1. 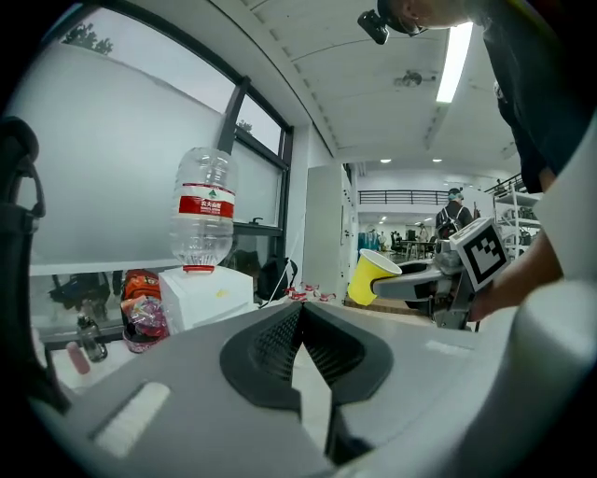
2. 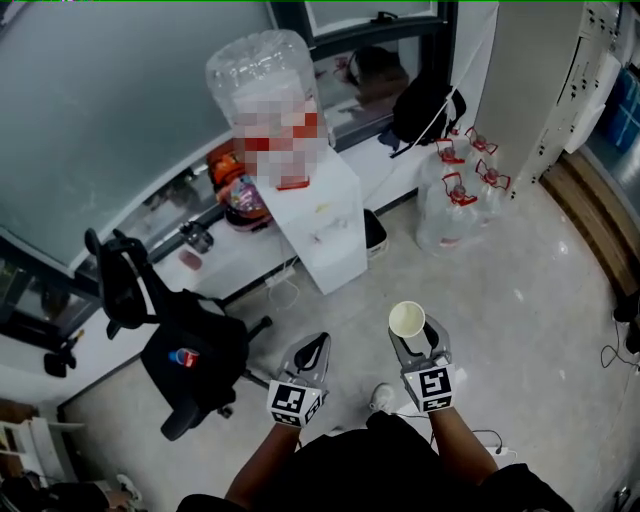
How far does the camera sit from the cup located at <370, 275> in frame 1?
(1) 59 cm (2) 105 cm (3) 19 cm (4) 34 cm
(3)
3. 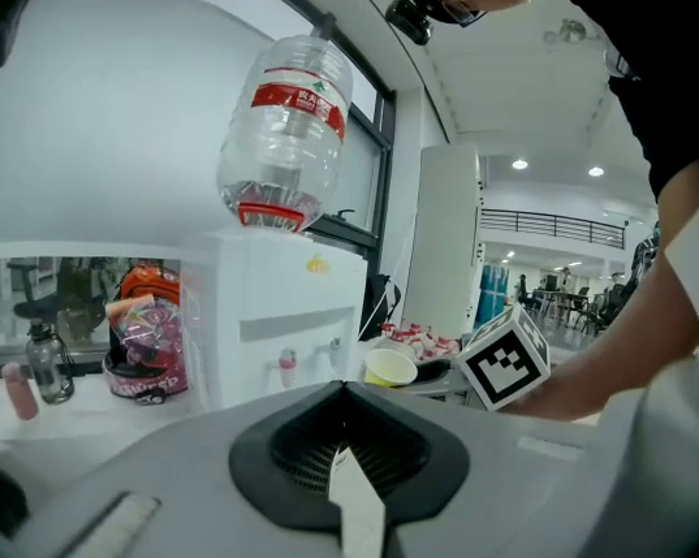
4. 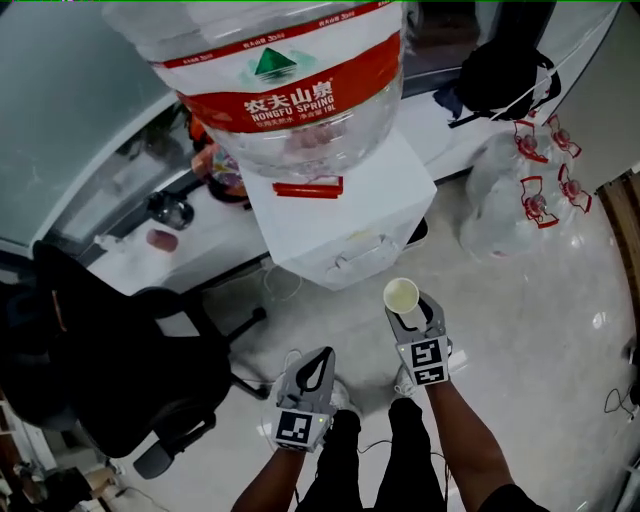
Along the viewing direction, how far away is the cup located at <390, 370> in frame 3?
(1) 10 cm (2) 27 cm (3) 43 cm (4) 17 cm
(2)
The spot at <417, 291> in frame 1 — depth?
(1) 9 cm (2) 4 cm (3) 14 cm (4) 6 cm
(3)
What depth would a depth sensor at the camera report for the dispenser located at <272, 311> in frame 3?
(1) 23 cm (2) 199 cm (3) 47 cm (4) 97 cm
(1)
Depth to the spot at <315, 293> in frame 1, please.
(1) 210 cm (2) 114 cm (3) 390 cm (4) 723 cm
(2)
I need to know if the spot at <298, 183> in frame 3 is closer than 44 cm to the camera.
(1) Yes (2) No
(1)
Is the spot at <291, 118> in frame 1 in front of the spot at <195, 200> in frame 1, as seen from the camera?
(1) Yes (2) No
(2)
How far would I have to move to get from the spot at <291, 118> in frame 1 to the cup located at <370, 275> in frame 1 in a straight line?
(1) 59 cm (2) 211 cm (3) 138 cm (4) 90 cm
(2)
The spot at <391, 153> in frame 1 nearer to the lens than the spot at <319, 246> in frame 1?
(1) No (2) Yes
(1)
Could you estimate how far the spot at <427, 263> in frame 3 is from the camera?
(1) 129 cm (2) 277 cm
(1)
